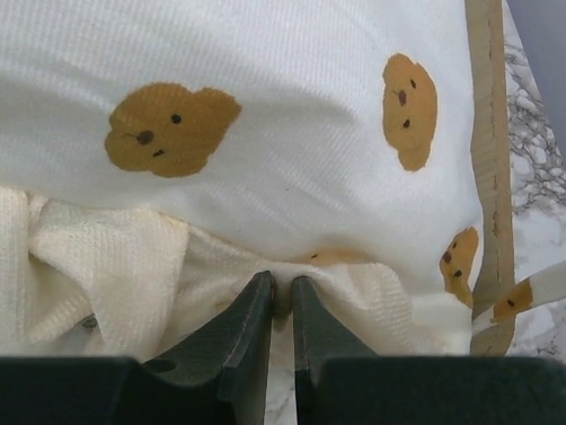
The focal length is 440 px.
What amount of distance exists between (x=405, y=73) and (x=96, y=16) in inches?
3.76

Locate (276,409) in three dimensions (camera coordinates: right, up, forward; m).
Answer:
(-0.004, -0.135, 0.298)

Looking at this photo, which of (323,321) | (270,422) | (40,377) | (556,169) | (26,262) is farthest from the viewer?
(556,169)

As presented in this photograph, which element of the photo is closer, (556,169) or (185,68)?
(185,68)

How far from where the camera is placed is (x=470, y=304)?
0.632 ft

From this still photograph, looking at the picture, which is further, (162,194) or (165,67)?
(162,194)

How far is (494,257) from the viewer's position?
0.22 meters

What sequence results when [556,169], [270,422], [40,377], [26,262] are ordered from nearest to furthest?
1. [40,377]
2. [26,262]
3. [270,422]
4. [556,169]

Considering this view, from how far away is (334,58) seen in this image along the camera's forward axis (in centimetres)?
13.0

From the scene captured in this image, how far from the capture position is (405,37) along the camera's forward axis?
0.15 meters

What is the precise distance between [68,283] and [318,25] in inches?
4.57

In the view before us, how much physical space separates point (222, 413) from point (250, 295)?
0.05 m

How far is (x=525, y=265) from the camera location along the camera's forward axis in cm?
45.0

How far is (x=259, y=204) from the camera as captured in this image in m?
0.15

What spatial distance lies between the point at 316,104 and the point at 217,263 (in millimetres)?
70

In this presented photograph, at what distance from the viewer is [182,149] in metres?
0.13

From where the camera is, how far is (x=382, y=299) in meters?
0.15

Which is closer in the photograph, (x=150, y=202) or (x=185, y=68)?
(x=185, y=68)

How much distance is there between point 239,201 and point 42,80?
0.07 m

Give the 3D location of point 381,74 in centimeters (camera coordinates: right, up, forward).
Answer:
(3.1, 4.4, 14.0)

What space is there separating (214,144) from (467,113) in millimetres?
114

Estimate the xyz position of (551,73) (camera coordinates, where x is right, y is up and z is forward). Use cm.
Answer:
(35.0, 18.0, 56.1)

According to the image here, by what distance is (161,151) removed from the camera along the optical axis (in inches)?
5.11
